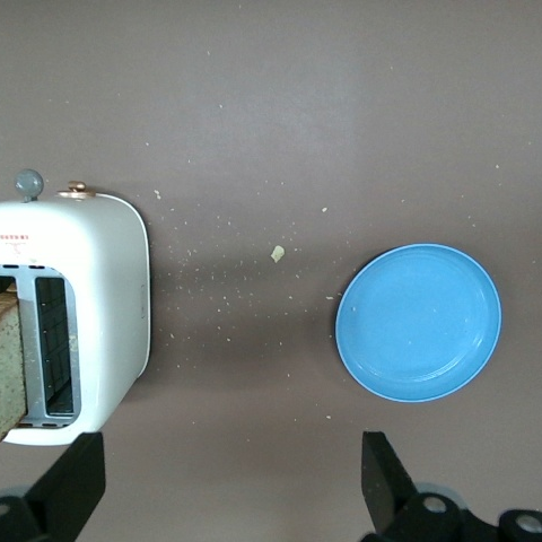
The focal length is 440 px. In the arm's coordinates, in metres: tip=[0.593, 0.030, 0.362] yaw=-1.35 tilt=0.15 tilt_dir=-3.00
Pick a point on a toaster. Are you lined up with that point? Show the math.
Toaster: at (113, 283)
Spot straight below the gripper: (256, 255)
Offset right in the picture ≈ -0.128 m
Offset up in the picture ≈ 0.001 m
Picture right, in the arm's axes = (cos(yaw), sin(yaw)) = (cos(-1.35), sin(-1.35)) = (0.219, -0.976)
Picture up, in the arm's axes = (-sin(yaw), cos(yaw)) = (0.976, 0.219)
Move = offset right × picture right + offset up × picture up = -0.128 × (0.219, -0.976) + 0.001 × (0.976, 0.219) = (-0.027, 0.125) m
Goal = tip + move = (0.593, 0.030) + (-0.027, 0.125) = (0.566, 0.155) m
Length of the move = √((-0.027)² + 0.125²) = 0.128 m
Lined up (within 0.02 m)? 0.128 ≥ 0.02, so no
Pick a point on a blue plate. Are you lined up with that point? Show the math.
Blue plate: at (419, 322)
Spot straight below the gripper: (256, 255)
Offset right in the picture ≈ 0.199 m
Offset up in the picture ≈ -0.087 m
Picture right, in the arm's axes = (cos(yaw), sin(yaw)) = (cos(-1.35), sin(-1.35)) = (0.219, -0.976)
Picture up, in the arm's axes = (-sin(yaw), cos(yaw)) = (0.976, 0.219)
Move = offset right × picture right + offset up × picture up = 0.199 × (0.219, -0.976) + (-0.087) × (0.976, 0.219) = (-0.041, -0.213) m
Goal = tip + move = (0.593, 0.030) + (-0.041, -0.213) = (0.552, -0.183) m
Length of the move = √((-0.041)² + (-0.213)²) = 0.217 m
Lined up (within 0.02 m)? 0.217 ≥ 0.02, so no
